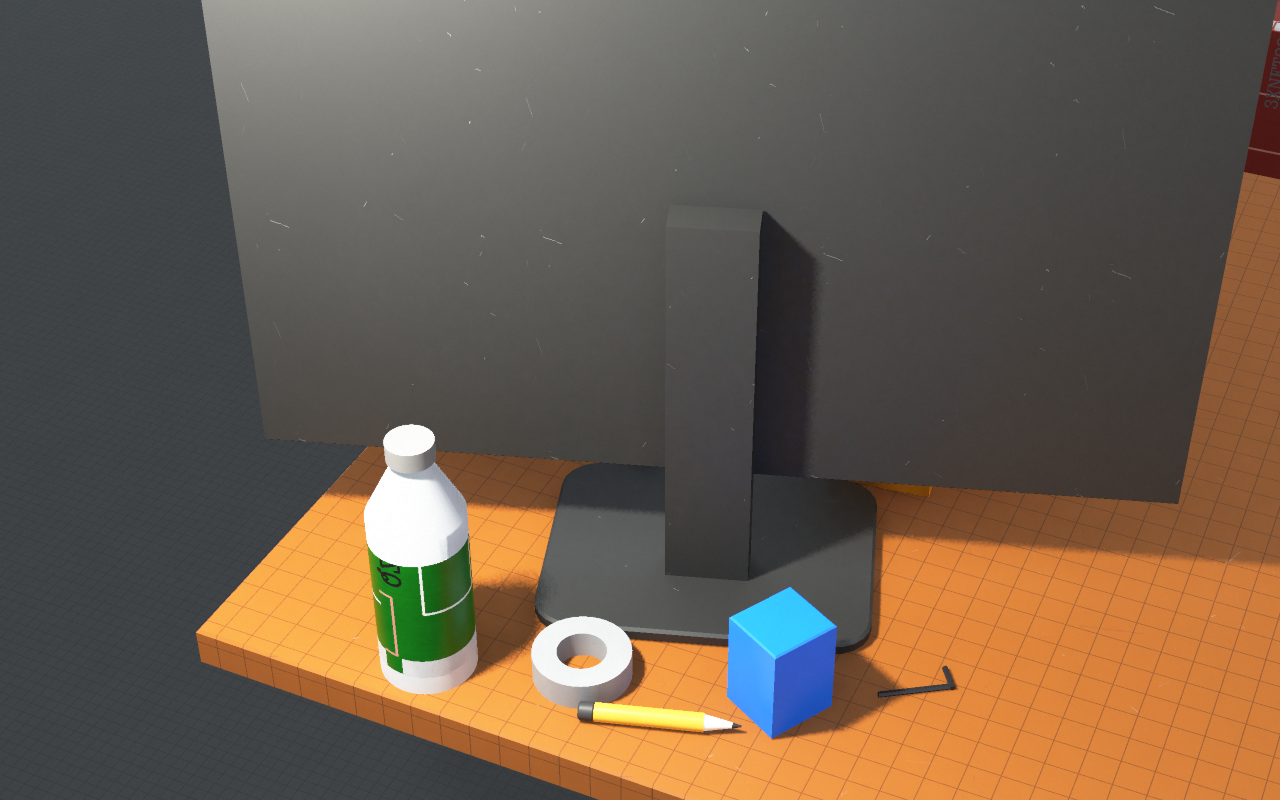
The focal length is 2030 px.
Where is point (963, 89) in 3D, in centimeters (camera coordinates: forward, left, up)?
(113.7, -18.1, 17.4)

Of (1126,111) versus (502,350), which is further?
(502,350)

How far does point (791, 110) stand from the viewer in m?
1.158

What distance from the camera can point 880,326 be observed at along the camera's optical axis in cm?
123.8

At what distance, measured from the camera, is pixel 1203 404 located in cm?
150.9

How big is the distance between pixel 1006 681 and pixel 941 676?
4.1 centimetres

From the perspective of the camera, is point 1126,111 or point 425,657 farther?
point 425,657

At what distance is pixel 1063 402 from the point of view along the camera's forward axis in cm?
125.5

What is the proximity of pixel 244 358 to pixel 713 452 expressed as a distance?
161.8 cm

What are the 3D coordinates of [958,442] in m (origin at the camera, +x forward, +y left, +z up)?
(1.283, -0.201, -0.027)

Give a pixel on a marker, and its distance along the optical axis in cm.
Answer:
[650, 717], 123.9 cm

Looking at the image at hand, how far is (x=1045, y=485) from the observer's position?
50.99 inches

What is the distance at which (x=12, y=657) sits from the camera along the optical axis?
91.07 inches

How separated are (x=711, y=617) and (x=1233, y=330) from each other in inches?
21.12

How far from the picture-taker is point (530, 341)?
4.189ft

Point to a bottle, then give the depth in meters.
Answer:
(420, 568), 1.208 meters

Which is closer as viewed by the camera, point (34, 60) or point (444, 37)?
point (444, 37)

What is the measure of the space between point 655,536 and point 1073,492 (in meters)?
0.280

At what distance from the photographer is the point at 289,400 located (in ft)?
4.360
